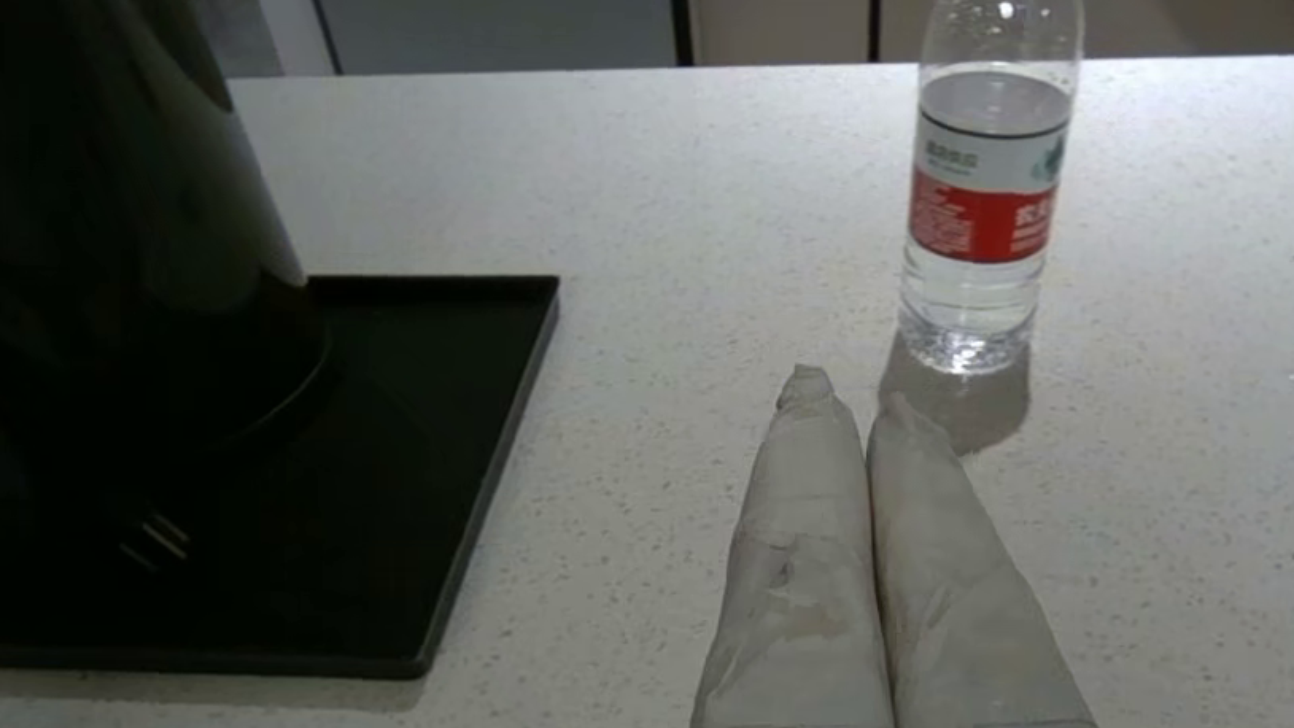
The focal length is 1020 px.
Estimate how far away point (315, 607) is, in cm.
36.9
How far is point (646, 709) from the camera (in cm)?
34.0
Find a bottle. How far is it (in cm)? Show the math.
Position in the image: (999, 73)
Endpoints: (916, 140), (1062, 161)
Span in the image = √((1062 - 916)² + (161 - 140)²) = 148 px
True span ≈ 5.9 cm
Distance from the camera = focal length · true span / span in the image = 1020 · 5.9 / 148 = 40.7 cm
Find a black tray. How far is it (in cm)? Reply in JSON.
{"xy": [313, 595], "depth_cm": 37.4}
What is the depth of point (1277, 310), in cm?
49.4
